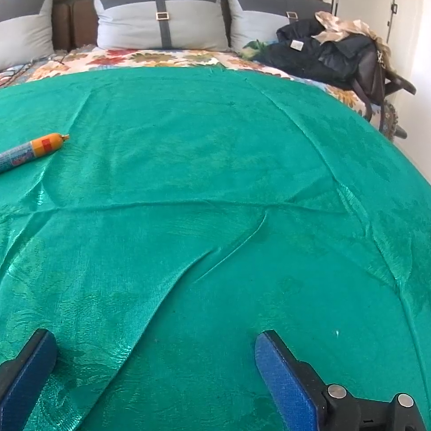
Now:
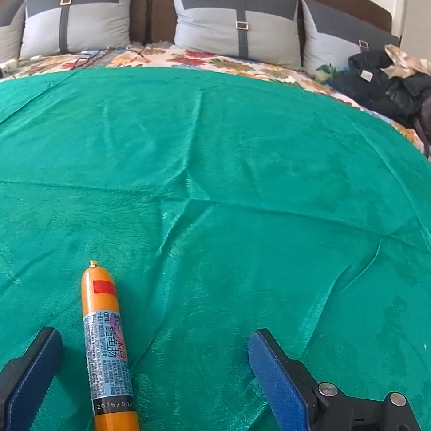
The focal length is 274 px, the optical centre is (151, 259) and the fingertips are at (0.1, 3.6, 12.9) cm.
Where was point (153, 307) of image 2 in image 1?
out of view
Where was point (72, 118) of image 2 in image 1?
out of view
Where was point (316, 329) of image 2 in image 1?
[146, 332]
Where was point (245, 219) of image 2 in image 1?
[85, 221]
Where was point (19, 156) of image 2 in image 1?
out of view
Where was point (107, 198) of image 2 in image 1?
out of view
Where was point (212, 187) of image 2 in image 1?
[62, 194]
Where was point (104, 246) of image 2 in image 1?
out of view
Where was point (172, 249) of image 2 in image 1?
[10, 266]
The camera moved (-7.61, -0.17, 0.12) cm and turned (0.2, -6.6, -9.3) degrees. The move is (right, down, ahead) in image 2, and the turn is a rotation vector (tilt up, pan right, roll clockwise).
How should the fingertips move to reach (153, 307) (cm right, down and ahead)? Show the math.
In image 1: out of view, so can't triangulate
Depth by eye ≈ 12.9 cm
Right of the camera = (x − centre x) × depth / focal length = (153 − 151) × 12.9 / 274 = 0.1 cm
Down from the camera = (y − centre y) × depth / focal length = (307 − 259) × 12.9 / 274 = 2.3 cm
Offset = (right, down, depth) − fingertips = (0.1, 2.3, 12.9) − (0.1, 3.6, 12.9) = (0.0, -1.3, 0.0) cm
Between the fingers? maybe
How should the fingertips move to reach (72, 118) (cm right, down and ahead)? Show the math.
In image 1: out of view, so can't triangulate
Depth by eye ≈ 26.7 cm
Right of the camera ≈ -8.8 cm
Down from the camera ≈ -15.8 cm
Offset = (right, down, depth) − fingertips = (-8.8, -15.8, 26.7) − (0.1, 3.6, 12.9) = (-8.9, -19.4, 13.8) cm
Between the fingers? no
